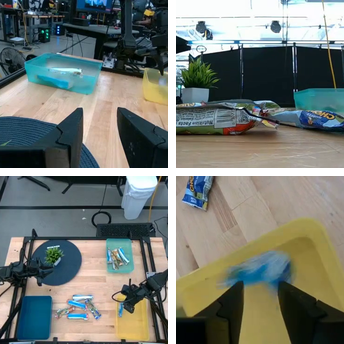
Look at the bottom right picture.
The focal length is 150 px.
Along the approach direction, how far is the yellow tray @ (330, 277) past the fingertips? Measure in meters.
0.060 m.
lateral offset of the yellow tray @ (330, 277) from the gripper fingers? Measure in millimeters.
85 mm right.
